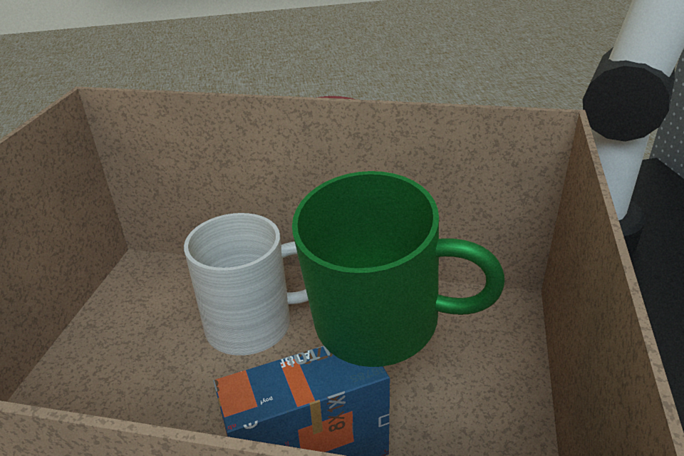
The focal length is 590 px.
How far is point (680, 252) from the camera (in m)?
0.55
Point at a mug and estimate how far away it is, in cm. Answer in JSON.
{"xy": [243, 292], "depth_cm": 42.6}
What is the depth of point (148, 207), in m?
0.54
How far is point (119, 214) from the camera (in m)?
0.56
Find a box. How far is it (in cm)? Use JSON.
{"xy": [309, 405], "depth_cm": 32.9}
